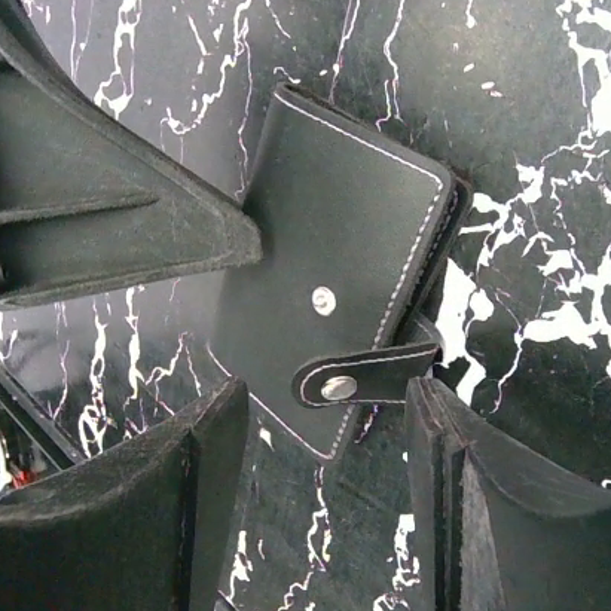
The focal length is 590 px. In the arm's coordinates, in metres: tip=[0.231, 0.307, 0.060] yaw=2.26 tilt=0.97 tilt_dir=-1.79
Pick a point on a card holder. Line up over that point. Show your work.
Card holder: pixel (359, 216)
Where the gripper would land: (357, 378)
Error right in the picture ≈ -0.009 m
Error up in the picture ≈ 0.042 m
Picture right, in the arm's axes = (cos(yaw), sin(yaw)) = (cos(2.26), sin(2.26)) = (-0.636, 0.772)
Picture up, in the arm's axes = (-sin(yaw), cos(yaw)) = (-0.772, -0.636)
Move = error right × picture right + error up × picture up = -0.009 × (-0.636, 0.772) + 0.042 × (-0.772, -0.636) = (-0.027, -0.034) m
Target = tip + move = (0.231, 0.307) + (-0.027, -0.034) = (0.204, 0.273) m
Distance to move = √((-0.027)² + (-0.034)²) = 0.043 m
Lined up to begin with (within 0.02 m)? 0.043 ≥ 0.02, so no
